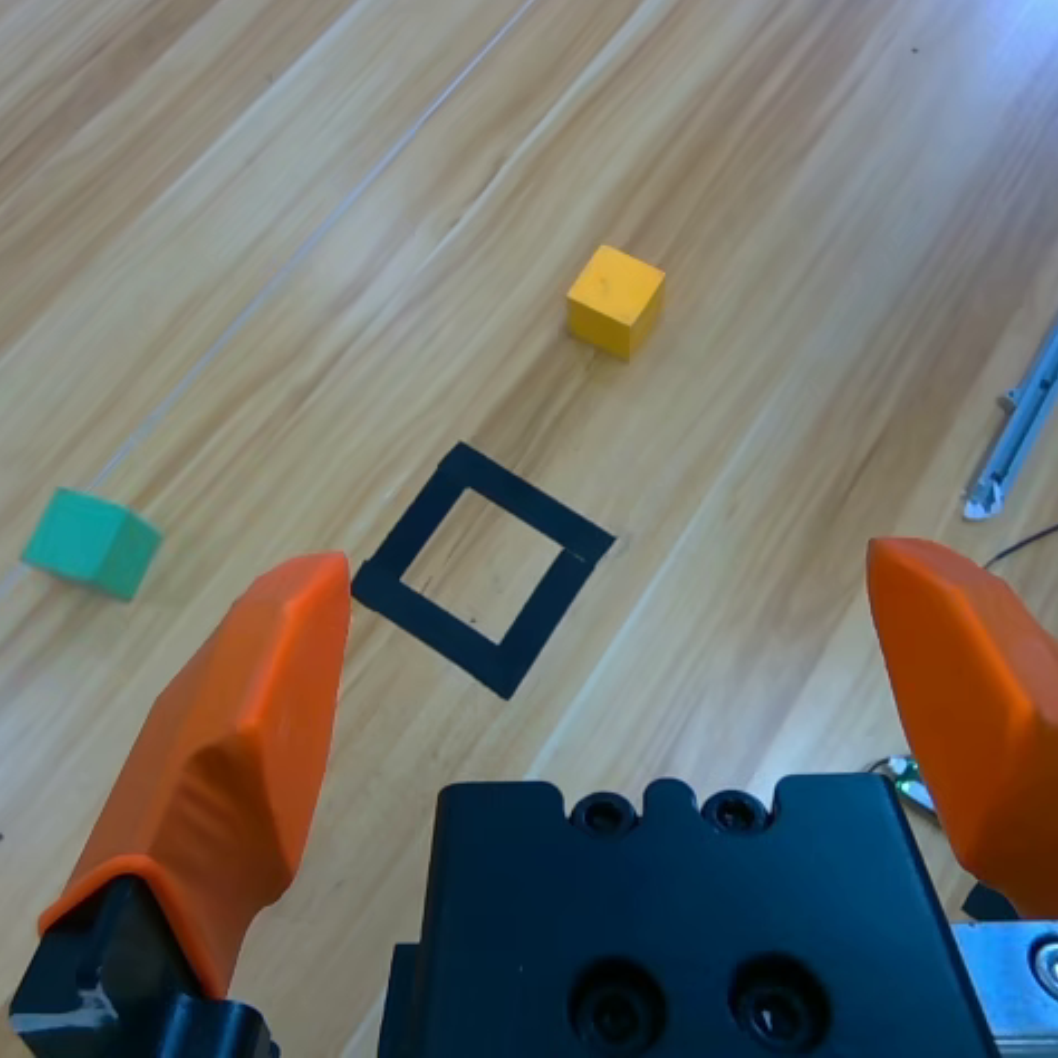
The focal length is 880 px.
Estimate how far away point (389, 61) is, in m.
0.579
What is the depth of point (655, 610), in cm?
44.9
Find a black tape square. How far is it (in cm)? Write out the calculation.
Pixel: (501, 666)
Edges: (428, 644), (533, 486)
Size in pixels = sqrt((533 - 428)^2 + (644 - 486)^2) = 190 px
Physical size: about 10.0 cm
Depth = focal length * physical size / size in pixels = 880 * 10.0 / 190 = 46.3 cm
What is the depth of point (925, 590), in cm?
11.9
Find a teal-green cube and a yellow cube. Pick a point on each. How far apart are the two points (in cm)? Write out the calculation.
Teal-green cube: pixel (94, 543), depth: about 42.4 cm
Yellow cube: pixel (614, 297), depth: about 46.7 cm
Difference across the image: about 28.6 cm
Depth difference = 46.7 - 42.4 = 4.3 cm
Straight-line distance = sqrt(difference across the image^2 + depth difference^2) = sqrt(28.6^2 + 4.3^2) = 28.9 cm
